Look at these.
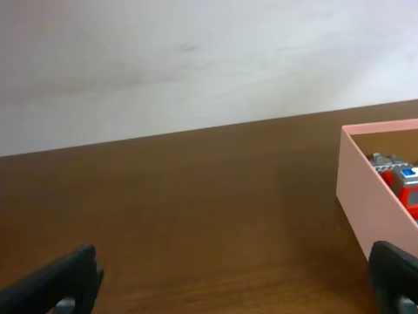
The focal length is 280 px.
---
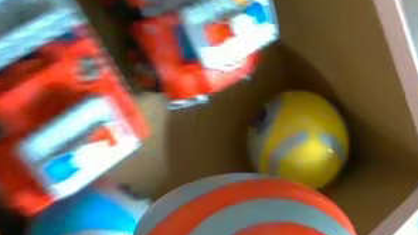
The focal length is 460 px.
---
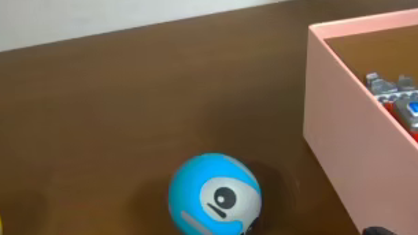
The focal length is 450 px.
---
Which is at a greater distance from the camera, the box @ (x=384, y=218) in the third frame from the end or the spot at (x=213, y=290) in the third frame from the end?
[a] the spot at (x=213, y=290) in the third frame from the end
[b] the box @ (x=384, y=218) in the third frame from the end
a
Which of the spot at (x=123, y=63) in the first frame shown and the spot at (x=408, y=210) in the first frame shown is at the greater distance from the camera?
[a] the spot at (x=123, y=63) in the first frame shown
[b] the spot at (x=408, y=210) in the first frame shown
a
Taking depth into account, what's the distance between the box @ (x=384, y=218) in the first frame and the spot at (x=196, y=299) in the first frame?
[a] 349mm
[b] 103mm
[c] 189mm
c
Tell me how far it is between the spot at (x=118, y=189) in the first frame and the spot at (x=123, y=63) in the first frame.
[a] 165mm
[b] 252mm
b
